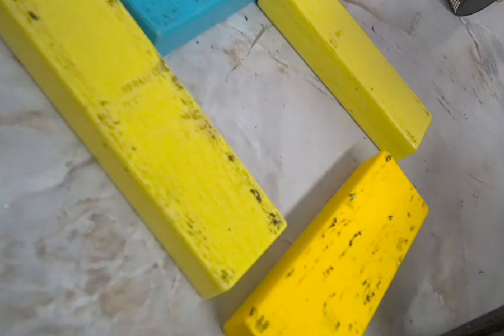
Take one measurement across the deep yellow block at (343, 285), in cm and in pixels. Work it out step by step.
Real size ≈ 3.2 cm
Endpoints: (294, 243), (375, 312)
Apparent size = √((375 − 294)² + (312 − 243)²) = 106 px
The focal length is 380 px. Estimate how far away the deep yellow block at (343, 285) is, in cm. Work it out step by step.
Distance = focal length × real size ÷ apparent size = 380 × 3.2 ÷ 106 = 11.5 cm
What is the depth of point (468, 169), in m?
0.207
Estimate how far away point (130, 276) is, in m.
0.096
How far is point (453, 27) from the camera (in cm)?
26.8
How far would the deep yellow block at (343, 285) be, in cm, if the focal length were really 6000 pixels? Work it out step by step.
Distance = focal length × real size ÷ apparent size = 6000 × 3.2 ÷ 106 = 181.1 cm
